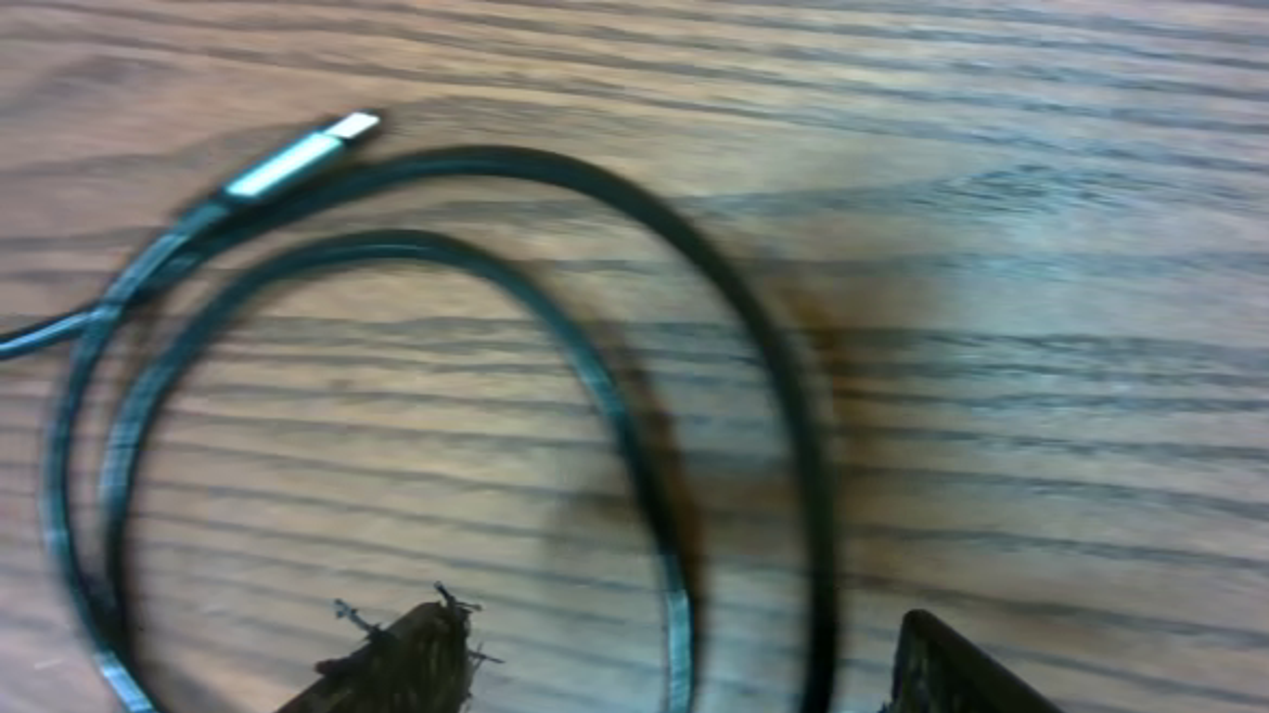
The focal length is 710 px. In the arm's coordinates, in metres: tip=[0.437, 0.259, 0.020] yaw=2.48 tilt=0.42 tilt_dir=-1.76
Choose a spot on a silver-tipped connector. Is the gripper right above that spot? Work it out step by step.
Silver-tipped connector: pixel (326, 144)
Going straight down, the gripper lands at: (718, 582)
Error right in the picture ≈ -0.077 m
Error up in the picture ≈ 0.079 m
Picture right, in the arm's axes = (cos(yaw), sin(yaw)) = (cos(2.48), sin(2.48)) = (-0.789, 0.614)
Picture up, in the arm's axes = (-sin(yaw), cos(yaw)) = (-0.614, -0.789)
Move = error right × picture right + error up × picture up = -0.077 × (-0.789, 0.614) + 0.079 × (-0.614, -0.789) = (0.012, -0.110) m
Goal = tip + move = (0.437, 0.259) + (0.012, -0.110) = (0.449, 0.149) m
Length of the move = √(0.012² + (-0.110)²) = 0.111 m
Lined up (within 0.02 m)? 0.111 ≥ 0.02, so no
